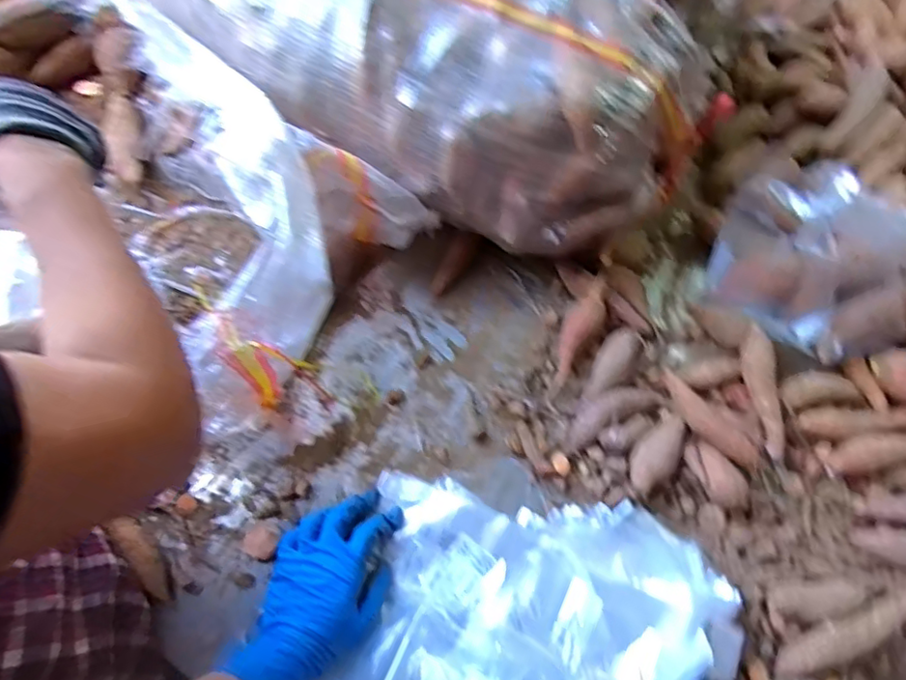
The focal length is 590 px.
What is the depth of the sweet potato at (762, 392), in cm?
58.9
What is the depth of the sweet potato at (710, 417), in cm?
57.3
